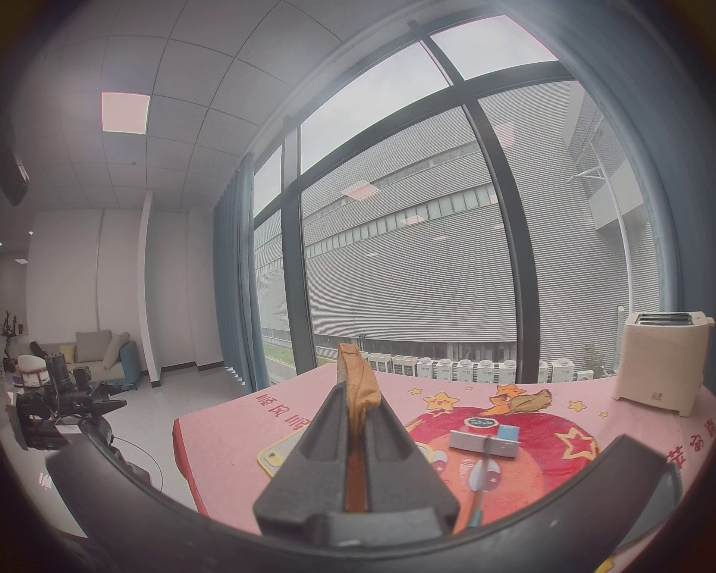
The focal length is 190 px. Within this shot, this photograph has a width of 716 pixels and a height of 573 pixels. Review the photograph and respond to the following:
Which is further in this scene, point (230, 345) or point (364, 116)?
point (230, 345)

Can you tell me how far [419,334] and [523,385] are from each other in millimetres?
611

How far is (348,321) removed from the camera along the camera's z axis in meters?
1.276

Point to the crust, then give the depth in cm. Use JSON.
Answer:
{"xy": [356, 387], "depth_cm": 7.6}

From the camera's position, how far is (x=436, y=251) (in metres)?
0.891

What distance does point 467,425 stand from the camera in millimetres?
290

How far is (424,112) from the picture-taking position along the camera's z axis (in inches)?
32.15

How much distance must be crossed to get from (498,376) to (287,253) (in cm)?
153.5

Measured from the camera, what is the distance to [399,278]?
102.3 centimetres

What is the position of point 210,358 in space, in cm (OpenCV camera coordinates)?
(-233.4, 116.2, 252.8)

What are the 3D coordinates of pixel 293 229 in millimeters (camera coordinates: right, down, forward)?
(-520, -463, 1512)

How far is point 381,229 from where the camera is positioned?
1.080 m

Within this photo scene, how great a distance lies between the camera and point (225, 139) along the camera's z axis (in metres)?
1.568

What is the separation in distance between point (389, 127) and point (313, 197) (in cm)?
78.4

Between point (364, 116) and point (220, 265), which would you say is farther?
point (220, 265)

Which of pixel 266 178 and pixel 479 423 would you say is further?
pixel 266 178

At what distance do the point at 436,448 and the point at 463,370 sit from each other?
660 millimetres

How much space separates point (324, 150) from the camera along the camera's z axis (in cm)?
136.2
